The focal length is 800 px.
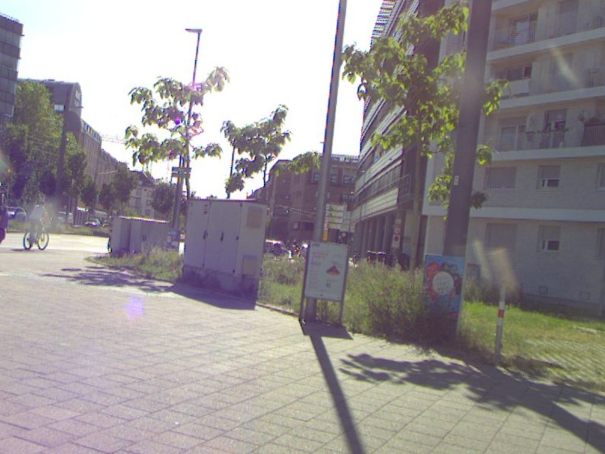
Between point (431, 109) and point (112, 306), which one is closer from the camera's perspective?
point (112, 306)

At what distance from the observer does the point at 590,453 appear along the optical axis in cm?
646

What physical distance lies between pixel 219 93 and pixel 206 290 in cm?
960

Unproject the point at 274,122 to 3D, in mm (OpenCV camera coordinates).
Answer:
(-1209, -3975, 32146)

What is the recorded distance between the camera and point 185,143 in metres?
24.7

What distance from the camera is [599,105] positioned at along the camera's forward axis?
42655 millimetres

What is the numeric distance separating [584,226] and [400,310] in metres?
33.0

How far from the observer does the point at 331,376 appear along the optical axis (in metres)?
8.16

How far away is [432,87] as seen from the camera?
14.9m

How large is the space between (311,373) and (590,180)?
121 ft

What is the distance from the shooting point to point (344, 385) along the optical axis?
307 inches

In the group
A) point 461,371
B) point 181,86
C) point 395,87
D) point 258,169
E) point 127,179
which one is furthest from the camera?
point 127,179

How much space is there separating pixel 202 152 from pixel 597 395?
1523 cm

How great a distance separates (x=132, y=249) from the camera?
26065 mm

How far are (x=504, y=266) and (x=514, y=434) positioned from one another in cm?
4125

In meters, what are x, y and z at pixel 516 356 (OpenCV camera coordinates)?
(2.66, 1.60, 11.07)

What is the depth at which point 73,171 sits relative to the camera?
56.1 metres

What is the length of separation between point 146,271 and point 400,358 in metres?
11.5

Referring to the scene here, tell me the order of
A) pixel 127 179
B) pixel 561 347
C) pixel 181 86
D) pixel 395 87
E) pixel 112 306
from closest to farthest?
pixel 112 306 → pixel 561 347 → pixel 395 87 → pixel 181 86 → pixel 127 179

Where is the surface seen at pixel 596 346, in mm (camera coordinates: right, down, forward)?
(5132, 2077, 15757)

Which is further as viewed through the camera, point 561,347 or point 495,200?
point 495,200

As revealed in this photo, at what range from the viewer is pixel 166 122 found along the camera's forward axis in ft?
73.9
